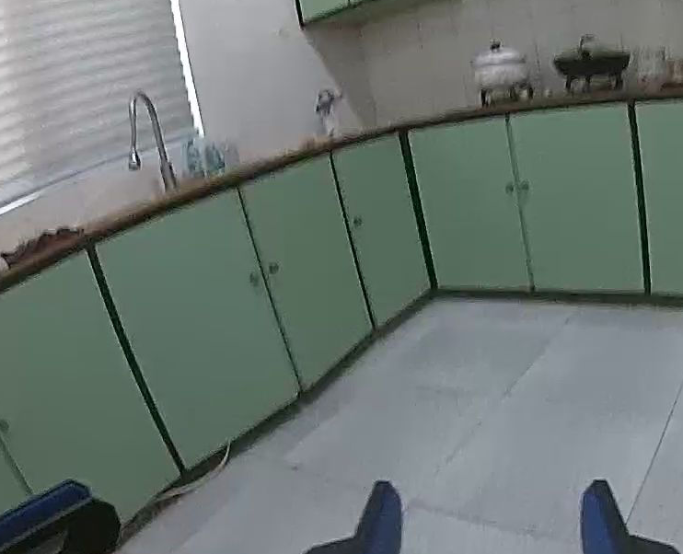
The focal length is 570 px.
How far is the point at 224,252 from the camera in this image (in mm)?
1616

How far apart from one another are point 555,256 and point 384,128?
2.743 feet

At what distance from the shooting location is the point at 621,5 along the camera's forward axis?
1.92 metres

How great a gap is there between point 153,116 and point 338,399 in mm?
1169

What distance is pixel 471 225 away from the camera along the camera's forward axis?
7.197ft

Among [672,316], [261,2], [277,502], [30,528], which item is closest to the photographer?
[30,528]

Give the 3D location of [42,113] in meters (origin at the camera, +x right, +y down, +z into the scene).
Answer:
(-1.073, -0.587, 1.720)

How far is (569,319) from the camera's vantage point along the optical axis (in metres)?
1.88

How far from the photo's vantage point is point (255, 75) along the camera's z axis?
2.37 meters

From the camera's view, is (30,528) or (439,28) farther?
(439,28)

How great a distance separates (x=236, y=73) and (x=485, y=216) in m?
1.22

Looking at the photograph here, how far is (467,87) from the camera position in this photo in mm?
2537

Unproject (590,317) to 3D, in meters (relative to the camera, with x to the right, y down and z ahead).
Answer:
(0.878, 0.132, 1.861)

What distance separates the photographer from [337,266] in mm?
1969

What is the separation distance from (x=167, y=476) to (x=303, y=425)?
0.46 m

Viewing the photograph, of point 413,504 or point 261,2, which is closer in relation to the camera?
point 413,504

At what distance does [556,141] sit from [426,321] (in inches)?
33.85

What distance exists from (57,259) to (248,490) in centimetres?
79.1

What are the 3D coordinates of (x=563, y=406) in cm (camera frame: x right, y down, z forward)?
(59.1, 34.4, 139.8)

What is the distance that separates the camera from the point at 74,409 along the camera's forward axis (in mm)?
1299

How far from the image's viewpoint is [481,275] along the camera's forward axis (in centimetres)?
224.9

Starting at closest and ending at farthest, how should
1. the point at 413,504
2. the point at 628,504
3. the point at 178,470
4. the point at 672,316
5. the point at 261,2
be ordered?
the point at 628,504 → the point at 413,504 → the point at 178,470 → the point at 672,316 → the point at 261,2

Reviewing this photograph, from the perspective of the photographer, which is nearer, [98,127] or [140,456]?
[140,456]
